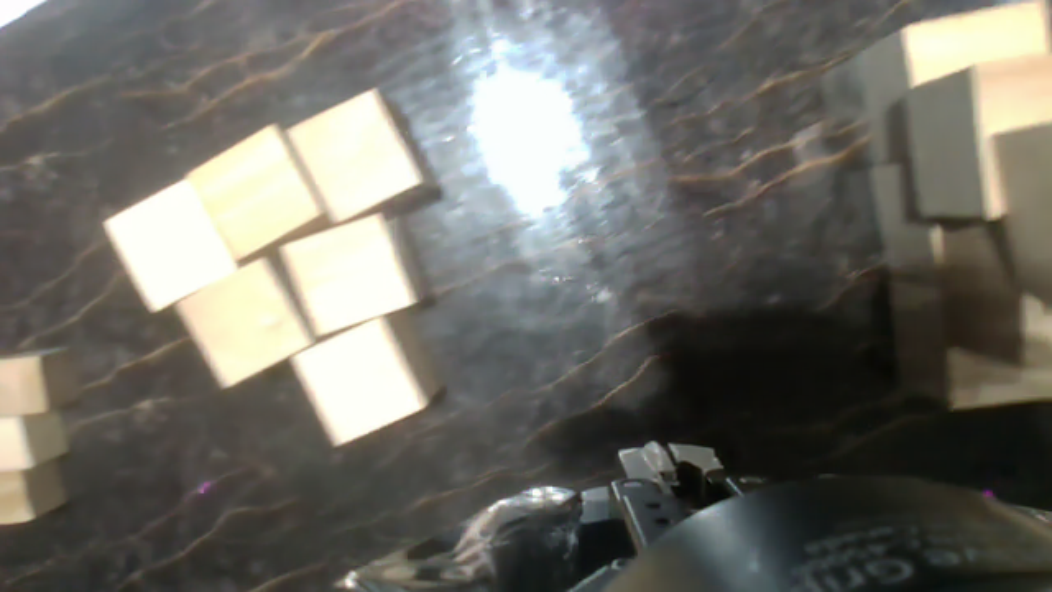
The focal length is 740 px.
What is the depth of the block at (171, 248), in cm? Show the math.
Real size ≈ 5.0 cm
Edge pixels: (145, 199), (194, 292)
Apparent size = √((194 - 145)² + (292 - 199)²) = 105 px
Distance from the camera = focal length · real size / apparent size = 740 · 5.0 / 105 = 35.2 cm
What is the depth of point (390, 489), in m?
0.42
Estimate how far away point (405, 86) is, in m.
0.40
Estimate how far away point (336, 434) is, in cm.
36.8
